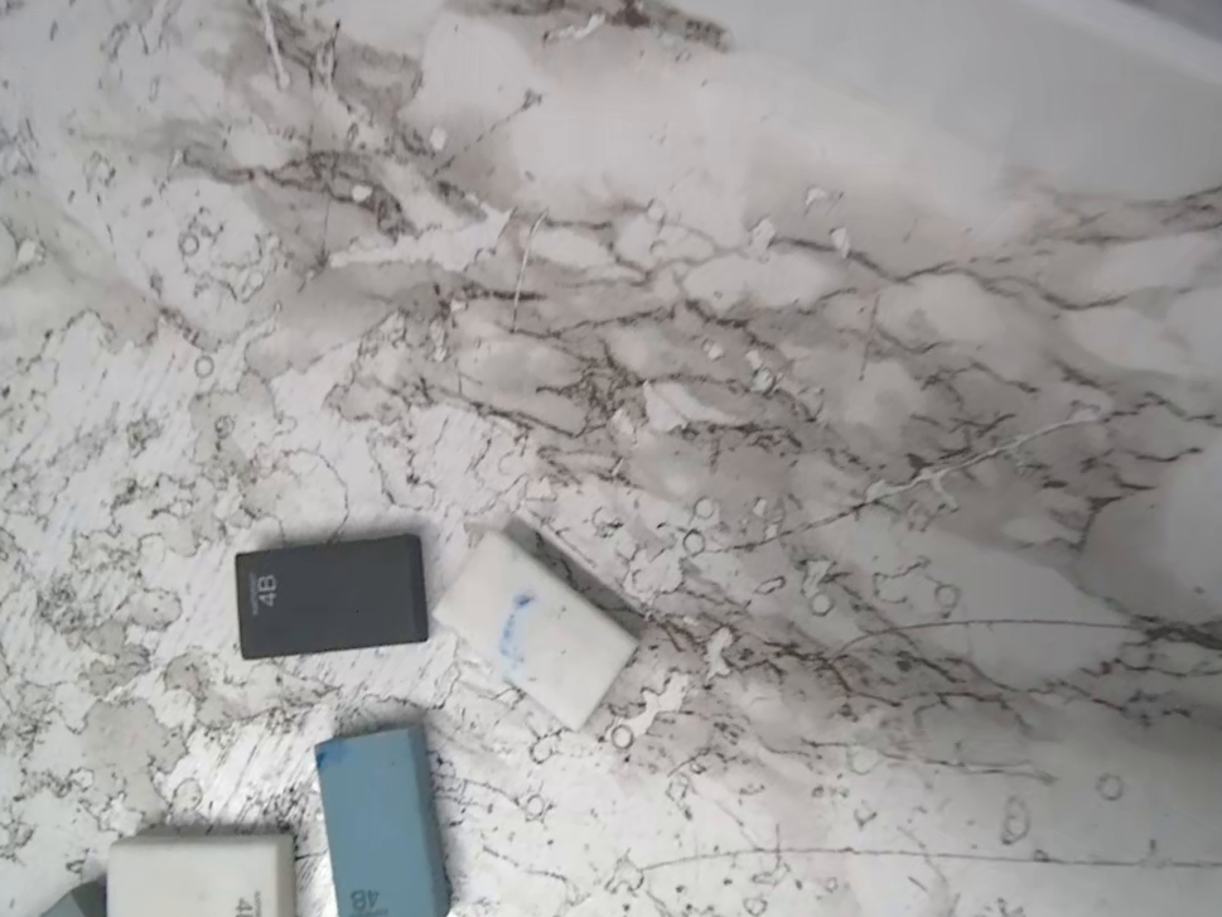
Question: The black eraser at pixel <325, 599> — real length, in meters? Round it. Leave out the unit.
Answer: 0.05

